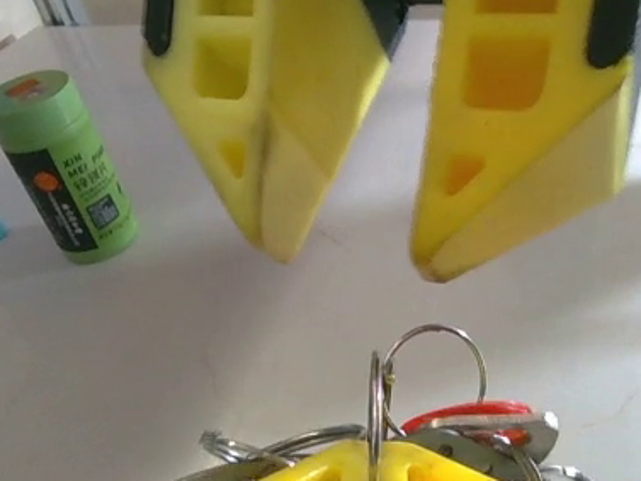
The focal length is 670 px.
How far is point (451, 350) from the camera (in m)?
0.319
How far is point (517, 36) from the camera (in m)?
0.088
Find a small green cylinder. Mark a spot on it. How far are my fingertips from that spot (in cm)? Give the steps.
Where the fingertips would meet: pixel (376, 480), depth ≈ 9.4 cm
Small green cylinder: pixel (67, 165), depth ≈ 36.7 cm
Ahead = object depth − fingertip depth = 36.7 − 9.4 = 27.3 cm
Right of the fingertips ≈ -16.6 cm
Down from the fingertips ≈ -7.1 cm
Total distance = √(ahead² + right² + down²) = √(27.3² + (-16.6)² + (-7.1)²) = 32.7 cm
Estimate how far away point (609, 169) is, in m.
0.095
